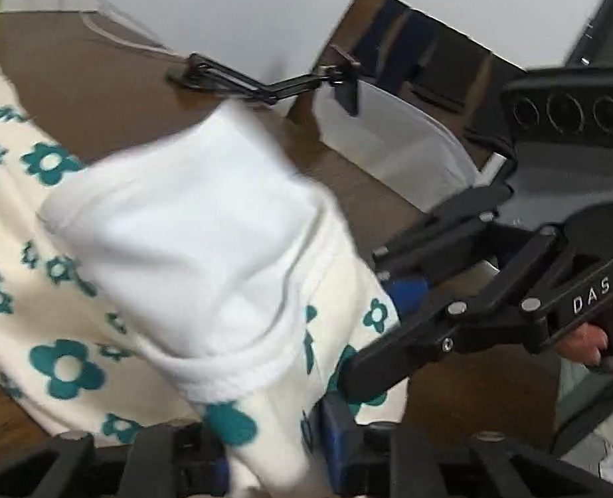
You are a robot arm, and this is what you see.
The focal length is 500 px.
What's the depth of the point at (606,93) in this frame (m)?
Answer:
0.192
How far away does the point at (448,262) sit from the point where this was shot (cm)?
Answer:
22.9
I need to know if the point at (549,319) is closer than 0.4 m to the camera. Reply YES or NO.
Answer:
YES
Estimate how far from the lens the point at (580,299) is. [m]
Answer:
0.162
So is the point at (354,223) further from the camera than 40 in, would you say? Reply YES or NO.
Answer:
NO
